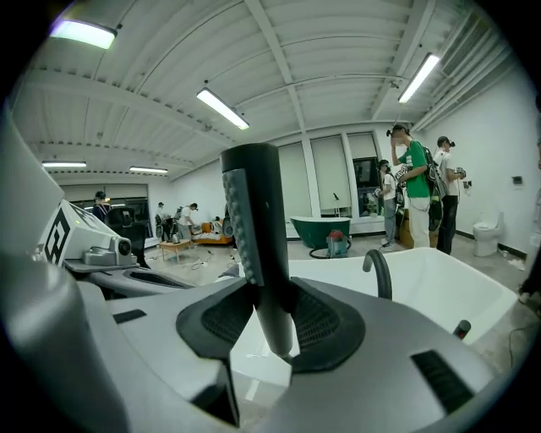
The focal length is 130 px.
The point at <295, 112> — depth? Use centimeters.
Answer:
228 cm
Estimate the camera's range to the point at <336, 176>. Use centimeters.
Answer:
292 cm
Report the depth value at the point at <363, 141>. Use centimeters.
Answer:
256 cm
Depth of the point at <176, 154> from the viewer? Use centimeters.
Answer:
312 cm
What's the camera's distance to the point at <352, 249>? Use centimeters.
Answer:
217 cm
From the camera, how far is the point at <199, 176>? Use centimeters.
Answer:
418 cm
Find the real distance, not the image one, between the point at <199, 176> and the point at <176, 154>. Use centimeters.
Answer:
118 cm
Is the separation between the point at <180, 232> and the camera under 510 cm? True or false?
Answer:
true
